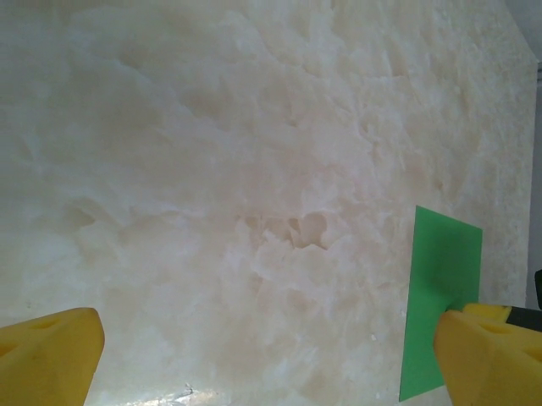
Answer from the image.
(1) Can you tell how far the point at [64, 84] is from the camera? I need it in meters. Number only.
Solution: 0.146
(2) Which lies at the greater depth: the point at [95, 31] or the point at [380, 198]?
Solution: point at [380, 198]
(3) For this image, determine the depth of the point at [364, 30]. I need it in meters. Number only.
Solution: 0.286
